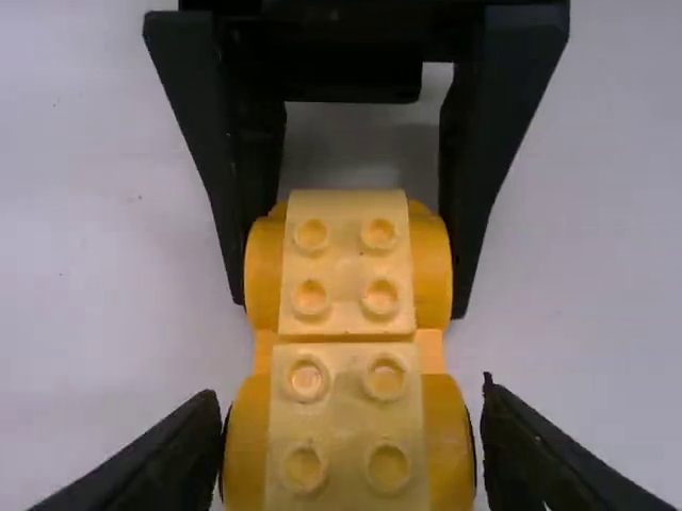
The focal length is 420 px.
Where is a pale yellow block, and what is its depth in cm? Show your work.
Position in the image: (346, 442)
Edges: (269, 426), (423, 426)
Span in the image = 423 − 269 = 154 px
Physical span ≈ 3.2 cm
Distance = focal length × physical span ÷ span in the image = 420 × 3.2 ÷ 154 = 8.7 cm
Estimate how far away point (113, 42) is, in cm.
19.5
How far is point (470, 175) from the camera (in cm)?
10.5
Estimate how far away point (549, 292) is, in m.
0.140
